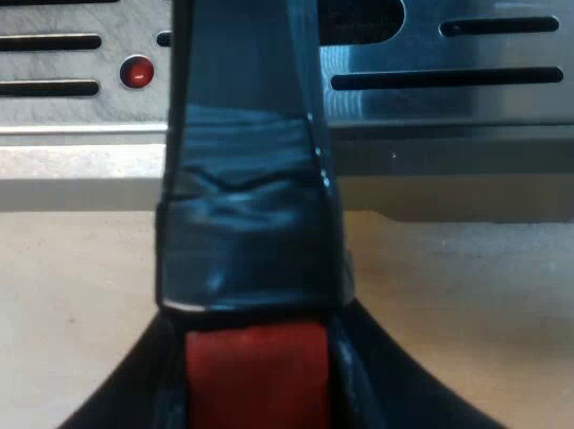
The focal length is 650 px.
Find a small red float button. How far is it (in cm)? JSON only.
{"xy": [137, 71], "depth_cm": 20.6}
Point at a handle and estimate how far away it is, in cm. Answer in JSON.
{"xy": [245, 132], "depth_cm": 9.0}
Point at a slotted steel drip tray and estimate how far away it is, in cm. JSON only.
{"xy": [447, 27], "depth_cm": 19.6}
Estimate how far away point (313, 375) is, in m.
0.088
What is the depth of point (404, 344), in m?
0.235
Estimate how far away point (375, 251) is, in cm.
24.2
